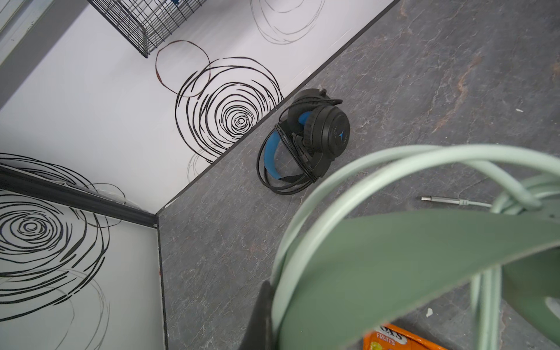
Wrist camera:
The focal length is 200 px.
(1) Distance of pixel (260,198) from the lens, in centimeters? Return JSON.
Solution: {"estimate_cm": 46.9}
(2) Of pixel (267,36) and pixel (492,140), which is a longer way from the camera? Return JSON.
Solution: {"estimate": "pixel (267,36)"}
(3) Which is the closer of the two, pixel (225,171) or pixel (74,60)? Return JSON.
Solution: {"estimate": "pixel (74,60)"}
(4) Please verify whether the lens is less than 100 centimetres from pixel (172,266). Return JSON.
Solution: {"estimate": true}
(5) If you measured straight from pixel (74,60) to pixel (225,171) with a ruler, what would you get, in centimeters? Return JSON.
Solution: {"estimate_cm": 36.1}
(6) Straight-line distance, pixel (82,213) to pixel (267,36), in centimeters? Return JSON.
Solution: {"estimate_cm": 64.2}
